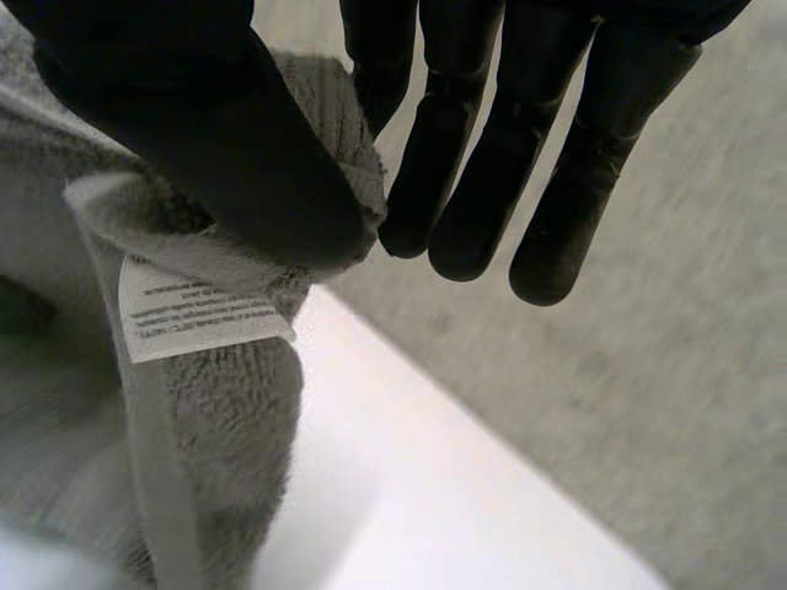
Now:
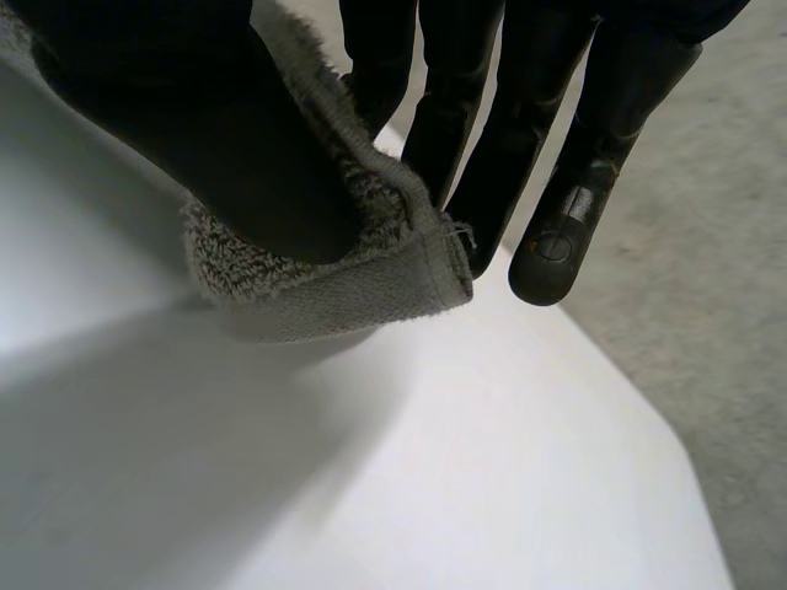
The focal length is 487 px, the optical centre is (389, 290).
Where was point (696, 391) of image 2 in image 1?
[677, 537]
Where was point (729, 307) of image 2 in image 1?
[692, 451]
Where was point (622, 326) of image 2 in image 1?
[593, 474]
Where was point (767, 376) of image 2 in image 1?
[743, 519]
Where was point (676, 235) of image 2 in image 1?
[629, 384]
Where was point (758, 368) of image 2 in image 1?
[732, 511]
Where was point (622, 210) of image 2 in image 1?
[574, 363]
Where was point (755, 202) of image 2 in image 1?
[694, 350]
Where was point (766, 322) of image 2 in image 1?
[729, 464]
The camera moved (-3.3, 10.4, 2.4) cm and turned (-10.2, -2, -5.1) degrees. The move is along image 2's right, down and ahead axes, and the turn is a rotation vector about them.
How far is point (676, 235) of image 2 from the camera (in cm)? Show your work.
In image 1: (629, 384)
Lens distortion: small
Without the rotation = (629, 384) rotated by (10.2, 2, 5.1) degrees = (639, 319)
Parallax in y = 319 - 235 = 84 px
Pixels from centre = 319 - 290 = 29 px
Depth = (focal length * move down - pixels from centre * move ahead) / parallax = (487 * 10.4 - 29 * 2.4) / 84 = (5064.8 - 69.6) / 84 = 4995.2 / 84 = 59.5 cm
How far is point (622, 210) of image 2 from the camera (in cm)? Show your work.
In image 1: (574, 363)
Lens distortion: small
Without the rotation = (574, 363) rotated by (10.2, 2, 5.1) degrees = (588, 293)
Parallax in y = 293 - 210 = 83 px
Pixels from centre = 293 - 290 = 3 px
Depth = (focal length * move down - pixels from centre * move ahead) / parallax = (487 * 10.4 - 3 * 2.4) / 83 = (5064.8 - 7.2) / 83 = 5057.6 / 83 = 60.9 cm
